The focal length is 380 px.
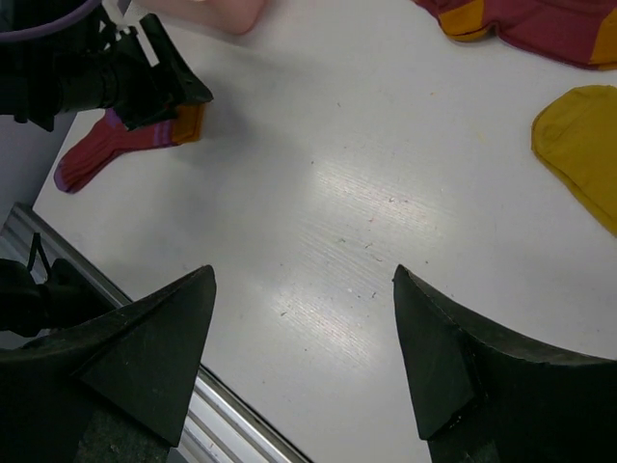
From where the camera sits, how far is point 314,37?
0.488 meters

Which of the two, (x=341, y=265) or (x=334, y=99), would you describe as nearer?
(x=341, y=265)

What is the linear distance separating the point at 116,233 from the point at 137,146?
13.9 centimetres

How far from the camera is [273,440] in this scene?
414mm

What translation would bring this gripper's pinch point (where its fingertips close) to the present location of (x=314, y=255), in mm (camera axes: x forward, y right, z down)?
(282, 3, 10)

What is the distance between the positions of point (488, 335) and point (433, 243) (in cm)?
30.7

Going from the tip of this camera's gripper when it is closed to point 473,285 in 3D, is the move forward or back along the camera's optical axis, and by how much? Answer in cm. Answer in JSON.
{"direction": "forward", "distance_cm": 20.6}

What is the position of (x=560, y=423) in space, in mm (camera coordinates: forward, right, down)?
(51, 33, 26)

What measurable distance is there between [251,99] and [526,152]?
34.4 centimetres

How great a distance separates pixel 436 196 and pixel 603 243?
146 millimetres

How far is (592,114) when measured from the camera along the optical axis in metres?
0.331

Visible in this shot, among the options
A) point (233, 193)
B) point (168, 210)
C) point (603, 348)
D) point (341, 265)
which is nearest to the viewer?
point (603, 348)

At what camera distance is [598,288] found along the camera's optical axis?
0.314 m

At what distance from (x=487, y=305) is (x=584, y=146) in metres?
0.164

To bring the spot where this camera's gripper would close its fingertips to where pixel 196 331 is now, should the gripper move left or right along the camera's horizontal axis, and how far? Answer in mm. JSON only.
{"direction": "left", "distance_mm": 35}

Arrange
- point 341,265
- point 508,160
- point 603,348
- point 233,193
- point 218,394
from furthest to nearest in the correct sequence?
point 233,193
point 218,394
point 341,265
point 508,160
point 603,348

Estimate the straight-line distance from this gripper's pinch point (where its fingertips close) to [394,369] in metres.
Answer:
0.266

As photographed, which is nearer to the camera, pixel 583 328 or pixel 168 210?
pixel 583 328

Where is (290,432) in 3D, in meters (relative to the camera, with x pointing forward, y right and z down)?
(0.406, -0.028, 0.219)

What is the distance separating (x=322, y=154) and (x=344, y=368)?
0.241 metres

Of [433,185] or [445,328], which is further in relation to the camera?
[433,185]

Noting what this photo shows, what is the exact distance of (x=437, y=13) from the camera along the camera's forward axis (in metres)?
0.415

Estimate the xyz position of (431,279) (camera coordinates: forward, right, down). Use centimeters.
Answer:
(37.3, 11.3, 4.9)

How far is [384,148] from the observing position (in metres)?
0.419

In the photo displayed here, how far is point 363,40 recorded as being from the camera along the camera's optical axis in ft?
1.495

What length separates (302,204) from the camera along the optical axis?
1.477ft

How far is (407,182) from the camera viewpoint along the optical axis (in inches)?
15.77
